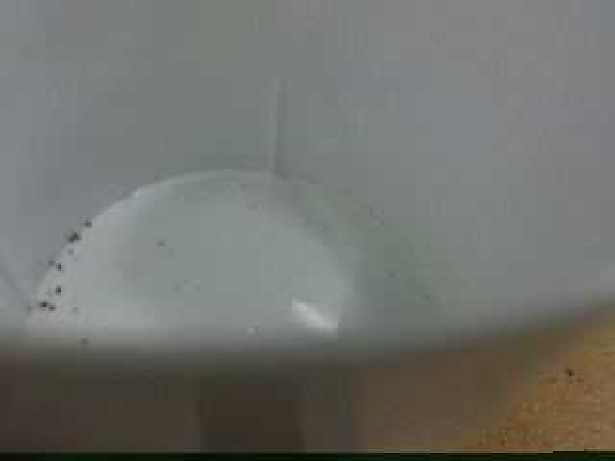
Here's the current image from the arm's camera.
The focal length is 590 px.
**Question:** What's the spatial distance between point x=590, y=404 and point x=521, y=425, in mm?
**Answer:** Around 44 mm

**Question:** Looking at this photo, what's the depth of point x=548, y=390, in mm?
**Answer:** Around 333 mm

**Question:** What is the depth value of point x=590, y=404, in mm?
**Answer:** Around 331 mm

**Question:** What depth does the camera see point x=521, y=425 at, in mm?
**Answer:** Around 321 mm

